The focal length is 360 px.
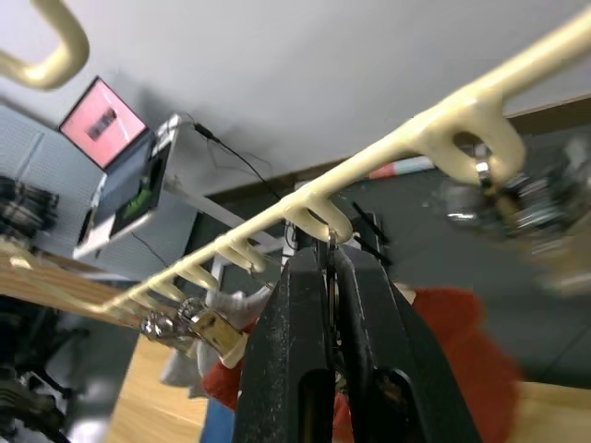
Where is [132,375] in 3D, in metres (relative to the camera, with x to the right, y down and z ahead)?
(-0.261, 0.247, 0.569)

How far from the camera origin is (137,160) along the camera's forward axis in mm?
1152

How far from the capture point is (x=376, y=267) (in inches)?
3.22

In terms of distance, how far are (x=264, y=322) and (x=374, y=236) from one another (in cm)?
101.9

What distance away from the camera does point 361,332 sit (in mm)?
65

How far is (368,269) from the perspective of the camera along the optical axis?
0.081 m

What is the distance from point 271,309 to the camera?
2.86 inches

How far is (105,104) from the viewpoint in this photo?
3.666ft

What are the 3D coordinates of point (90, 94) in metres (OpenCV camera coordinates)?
(-0.641, -0.392, 1.111)

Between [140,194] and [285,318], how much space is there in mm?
1036

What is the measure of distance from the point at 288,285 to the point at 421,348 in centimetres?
2.8

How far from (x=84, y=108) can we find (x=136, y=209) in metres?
0.449

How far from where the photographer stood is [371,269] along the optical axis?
0.266ft

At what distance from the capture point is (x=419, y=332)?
6.6 centimetres

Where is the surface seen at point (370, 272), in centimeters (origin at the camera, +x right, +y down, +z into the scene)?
(1.6, 1.2, 8.0)

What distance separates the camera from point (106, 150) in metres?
1.228
